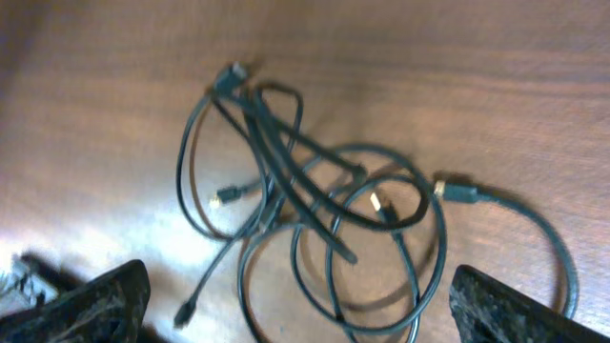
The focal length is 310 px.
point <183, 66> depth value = 0.366 meters
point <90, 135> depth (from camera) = 0.459 meters
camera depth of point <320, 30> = 0.280 meters
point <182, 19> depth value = 0.369 meters
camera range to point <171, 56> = 0.377 meters
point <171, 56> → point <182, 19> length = 0.046 meters
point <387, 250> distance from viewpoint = 0.248 meters
